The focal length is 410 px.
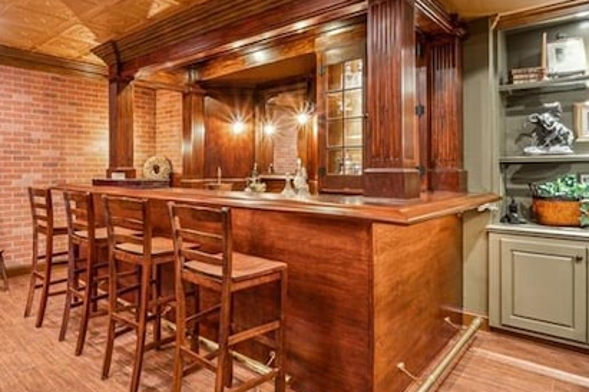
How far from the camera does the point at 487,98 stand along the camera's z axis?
10.8 ft

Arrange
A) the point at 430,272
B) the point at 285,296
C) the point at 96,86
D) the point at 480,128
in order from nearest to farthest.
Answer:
the point at 285,296
the point at 430,272
the point at 480,128
the point at 96,86

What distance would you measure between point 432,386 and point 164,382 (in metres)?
1.48

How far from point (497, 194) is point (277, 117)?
3.18 metres

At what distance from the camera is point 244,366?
2.49m

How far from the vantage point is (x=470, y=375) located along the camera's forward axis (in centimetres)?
265

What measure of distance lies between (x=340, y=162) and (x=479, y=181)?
107cm

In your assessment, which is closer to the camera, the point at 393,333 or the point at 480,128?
the point at 393,333

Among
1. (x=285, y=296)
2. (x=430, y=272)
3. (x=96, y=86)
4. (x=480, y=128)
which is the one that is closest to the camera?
(x=285, y=296)

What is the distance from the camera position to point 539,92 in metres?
3.41

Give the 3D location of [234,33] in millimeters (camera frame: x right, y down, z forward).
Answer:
(-481, -1261, 3166)

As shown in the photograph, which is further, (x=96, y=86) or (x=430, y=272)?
(x=96, y=86)

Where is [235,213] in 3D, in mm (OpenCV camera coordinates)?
(-360, 100, 2433)

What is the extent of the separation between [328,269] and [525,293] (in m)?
1.80

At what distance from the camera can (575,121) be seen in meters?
3.32

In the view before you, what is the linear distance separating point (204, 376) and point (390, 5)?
93.2 inches

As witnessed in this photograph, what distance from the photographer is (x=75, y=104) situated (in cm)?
485

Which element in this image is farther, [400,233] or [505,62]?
[505,62]

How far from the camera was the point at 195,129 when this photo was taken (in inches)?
211

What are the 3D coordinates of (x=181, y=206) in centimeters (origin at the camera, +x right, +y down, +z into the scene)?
(-53, 5, 186)

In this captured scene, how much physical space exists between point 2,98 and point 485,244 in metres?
4.92

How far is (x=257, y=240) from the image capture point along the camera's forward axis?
2364 mm

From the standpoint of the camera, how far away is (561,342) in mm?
3088
